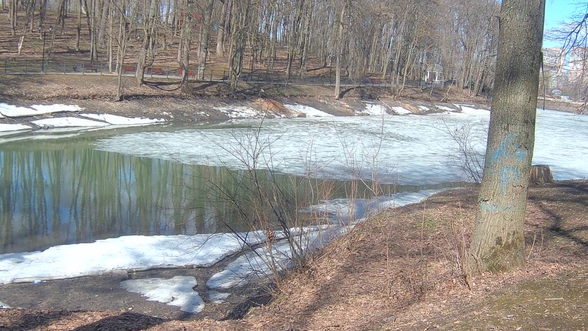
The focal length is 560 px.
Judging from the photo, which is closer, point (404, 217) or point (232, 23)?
point (404, 217)

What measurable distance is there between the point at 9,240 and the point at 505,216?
8.79 metres

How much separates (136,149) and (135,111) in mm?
9360

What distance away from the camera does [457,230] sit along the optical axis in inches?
319

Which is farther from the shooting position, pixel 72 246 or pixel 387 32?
pixel 387 32

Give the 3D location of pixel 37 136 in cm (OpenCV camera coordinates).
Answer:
(-1058, -120, 2304)

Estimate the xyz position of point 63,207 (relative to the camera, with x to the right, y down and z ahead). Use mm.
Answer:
(-5292, 964, 12849)

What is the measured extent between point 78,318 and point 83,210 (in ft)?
22.7

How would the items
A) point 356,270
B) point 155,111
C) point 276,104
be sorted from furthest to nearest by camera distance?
point 276,104 > point 155,111 > point 356,270

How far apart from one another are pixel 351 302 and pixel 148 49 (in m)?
28.9

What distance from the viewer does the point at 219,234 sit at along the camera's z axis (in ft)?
35.4

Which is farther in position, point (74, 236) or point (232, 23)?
point (232, 23)

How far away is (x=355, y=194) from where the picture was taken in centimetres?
778

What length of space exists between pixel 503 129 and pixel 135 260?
640cm

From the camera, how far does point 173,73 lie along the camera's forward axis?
40.5 m

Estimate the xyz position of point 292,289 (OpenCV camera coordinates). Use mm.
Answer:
(-24, 1567, 7083)

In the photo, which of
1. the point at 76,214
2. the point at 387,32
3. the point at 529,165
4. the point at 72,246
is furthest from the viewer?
the point at 387,32

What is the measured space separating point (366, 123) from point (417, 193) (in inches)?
774

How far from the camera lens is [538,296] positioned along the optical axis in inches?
187

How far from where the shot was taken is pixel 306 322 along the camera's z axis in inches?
225

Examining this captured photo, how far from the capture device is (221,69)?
149 feet

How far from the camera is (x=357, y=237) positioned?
8.59 meters

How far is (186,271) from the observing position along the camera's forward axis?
30.1ft
